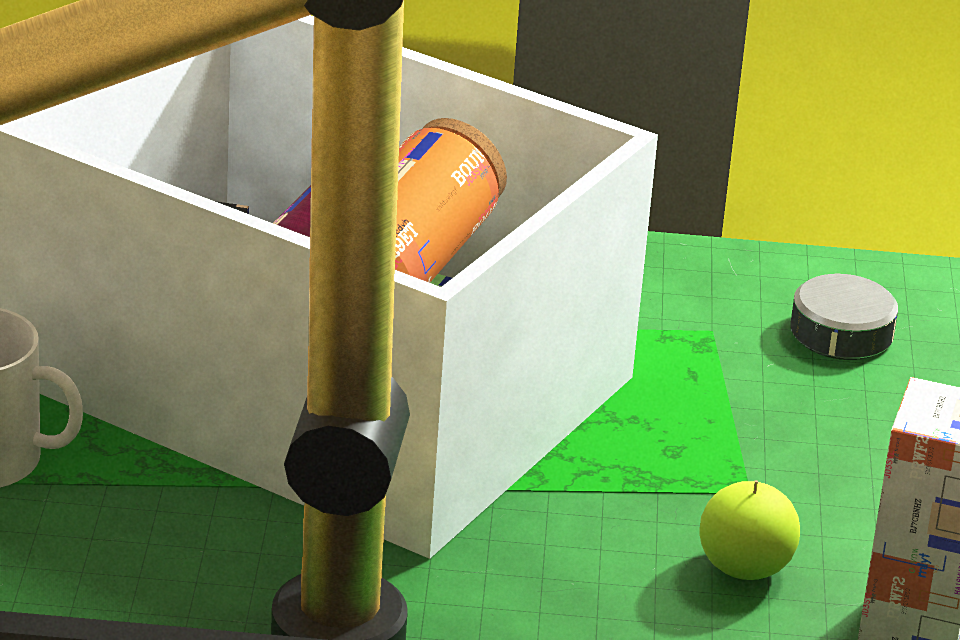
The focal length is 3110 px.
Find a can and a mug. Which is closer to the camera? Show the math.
Can: at (844, 316), depth ≈ 250.6 cm
Mug: at (26, 400), depth ≈ 227.3 cm
Depths: 227.3 < 250.6
Closer to the camera: mug
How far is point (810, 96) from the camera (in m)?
4.748
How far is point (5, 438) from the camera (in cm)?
227.2
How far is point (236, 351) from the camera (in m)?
2.265
